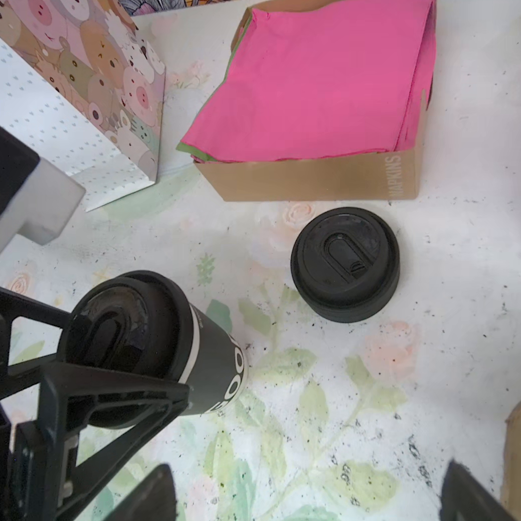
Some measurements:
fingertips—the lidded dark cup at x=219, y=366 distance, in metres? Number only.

0.152

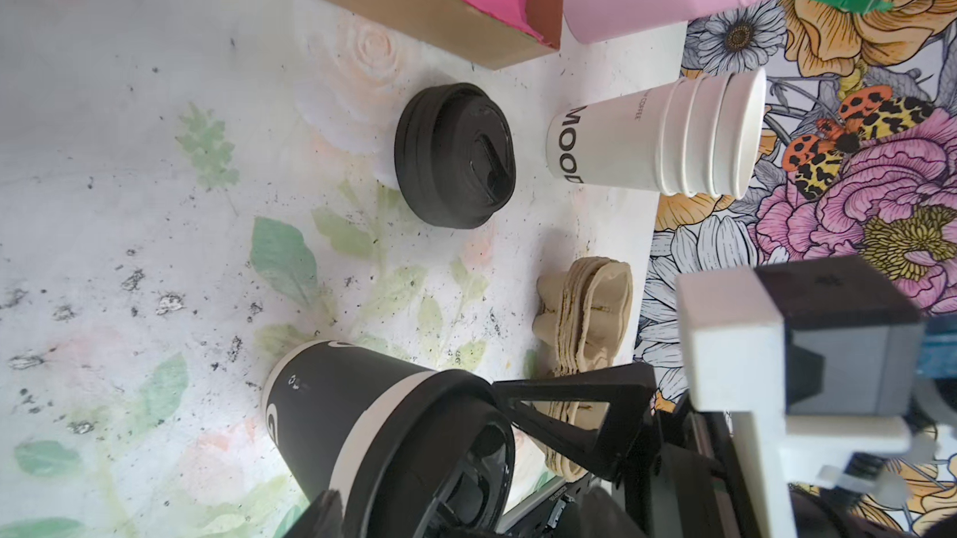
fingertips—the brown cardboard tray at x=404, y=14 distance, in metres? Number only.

0.234

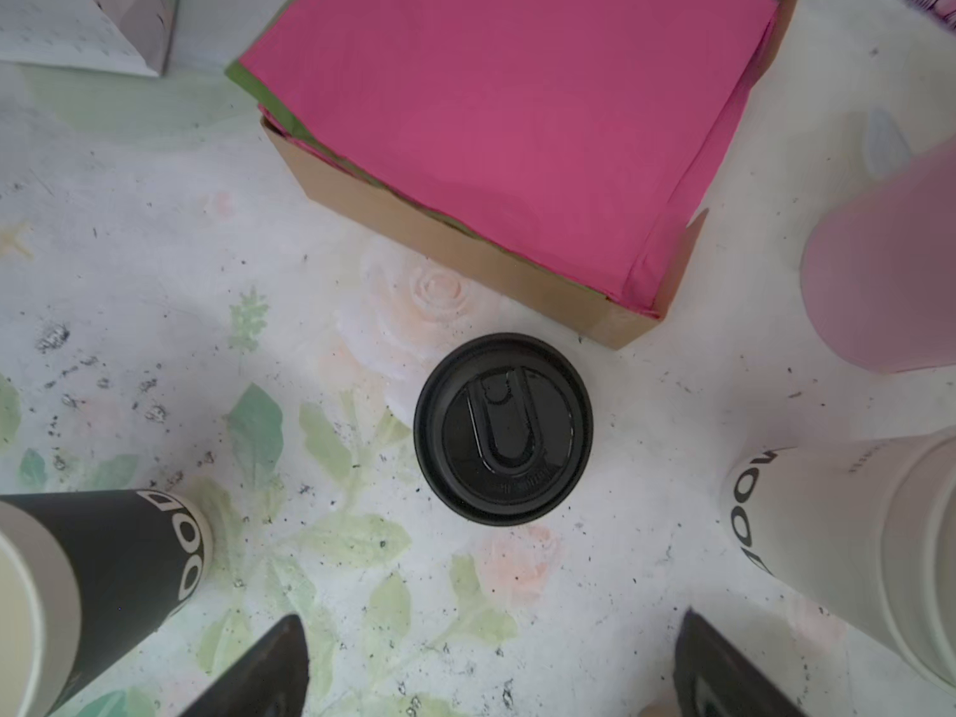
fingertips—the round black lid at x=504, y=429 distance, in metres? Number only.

0.120

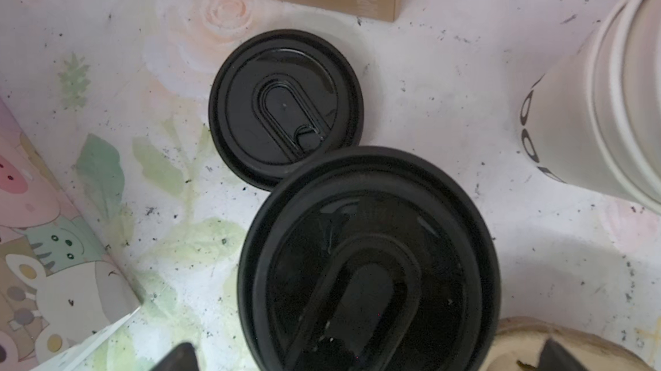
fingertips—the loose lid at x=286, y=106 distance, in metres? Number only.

0.144

